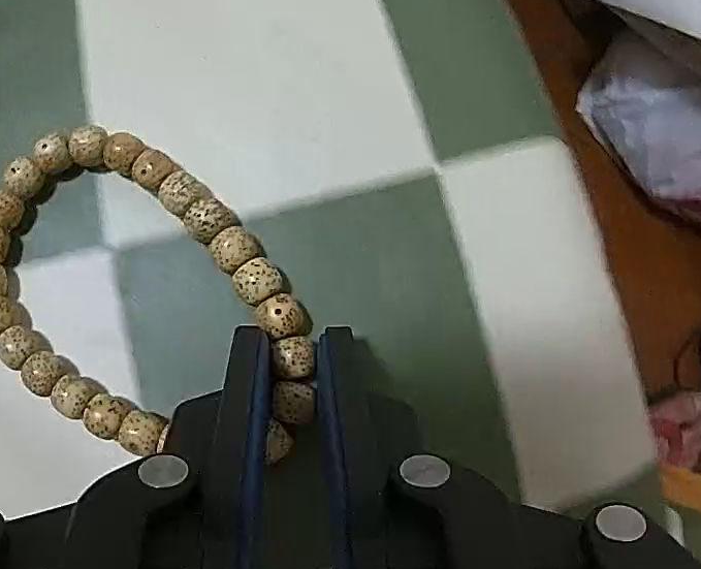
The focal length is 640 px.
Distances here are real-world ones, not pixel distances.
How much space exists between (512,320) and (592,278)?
2.2cm

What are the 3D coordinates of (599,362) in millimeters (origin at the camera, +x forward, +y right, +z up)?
(135, 56, -19)

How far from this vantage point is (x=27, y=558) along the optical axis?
0.210 feet

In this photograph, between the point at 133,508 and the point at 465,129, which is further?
the point at 465,129

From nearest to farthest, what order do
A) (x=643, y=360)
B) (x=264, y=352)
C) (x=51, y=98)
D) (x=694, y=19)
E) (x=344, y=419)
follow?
(x=344, y=419)
(x=264, y=352)
(x=51, y=98)
(x=694, y=19)
(x=643, y=360)

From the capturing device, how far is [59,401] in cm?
12.6

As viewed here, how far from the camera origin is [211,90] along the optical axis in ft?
0.457

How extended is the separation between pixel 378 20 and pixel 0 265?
10.7 cm

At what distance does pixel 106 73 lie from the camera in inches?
5.48

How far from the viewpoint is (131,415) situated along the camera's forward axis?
4.98 inches

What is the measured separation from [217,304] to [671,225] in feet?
1.907

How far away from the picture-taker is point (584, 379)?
0.134 meters

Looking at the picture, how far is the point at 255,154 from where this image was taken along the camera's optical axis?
5.42 inches

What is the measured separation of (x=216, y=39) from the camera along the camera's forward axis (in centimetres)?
14.1

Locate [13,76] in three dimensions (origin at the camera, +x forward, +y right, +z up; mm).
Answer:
(138, -85, 50)

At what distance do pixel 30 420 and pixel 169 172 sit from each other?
0.213 feet

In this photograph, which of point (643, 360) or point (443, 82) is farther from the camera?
point (643, 360)
